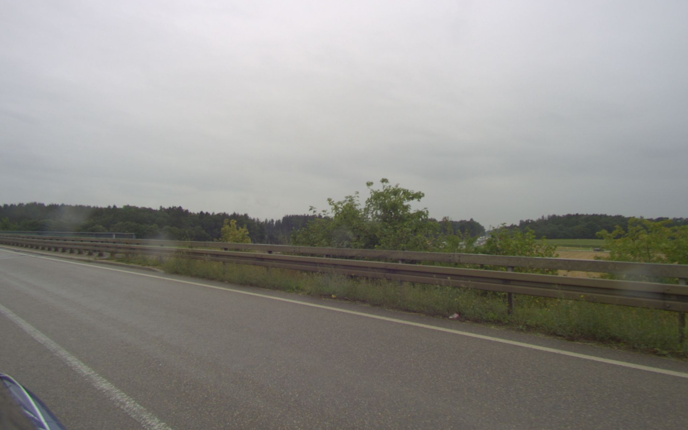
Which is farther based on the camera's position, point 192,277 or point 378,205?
point 378,205

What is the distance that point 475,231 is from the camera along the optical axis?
31.5ft

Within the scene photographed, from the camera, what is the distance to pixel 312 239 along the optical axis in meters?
11.9

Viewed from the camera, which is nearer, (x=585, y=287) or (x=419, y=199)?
(x=585, y=287)

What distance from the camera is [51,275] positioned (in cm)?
1171

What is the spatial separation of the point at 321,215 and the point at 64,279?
7617 millimetres

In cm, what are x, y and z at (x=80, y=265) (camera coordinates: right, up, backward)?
(-1038, -192, -1501)

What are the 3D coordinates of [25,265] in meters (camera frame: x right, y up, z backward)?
(-12.70, -1.95, -15.15)

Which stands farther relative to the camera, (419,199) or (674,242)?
(419,199)

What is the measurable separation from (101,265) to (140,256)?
2.28 metres

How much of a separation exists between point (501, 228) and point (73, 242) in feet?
68.1

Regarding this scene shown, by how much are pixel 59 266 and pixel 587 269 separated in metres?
16.9

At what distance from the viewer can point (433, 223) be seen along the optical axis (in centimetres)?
1266

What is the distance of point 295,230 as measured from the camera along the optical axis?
1401 cm

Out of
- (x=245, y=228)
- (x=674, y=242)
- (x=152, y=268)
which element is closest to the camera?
(x=674, y=242)

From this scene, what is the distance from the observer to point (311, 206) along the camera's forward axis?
41.5ft

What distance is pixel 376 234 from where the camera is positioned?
38.2ft

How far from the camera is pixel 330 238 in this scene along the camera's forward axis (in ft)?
41.0

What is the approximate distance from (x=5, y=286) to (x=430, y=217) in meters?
12.0

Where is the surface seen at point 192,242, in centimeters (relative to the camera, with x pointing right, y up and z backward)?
(-479, -85, -1214)

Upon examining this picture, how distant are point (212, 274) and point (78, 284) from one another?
3.38m

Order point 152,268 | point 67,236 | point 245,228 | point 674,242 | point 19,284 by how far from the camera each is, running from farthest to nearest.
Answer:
point 67,236
point 245,228
point 152,268
point 19,284
point 674,242

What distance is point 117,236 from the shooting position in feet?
59.6
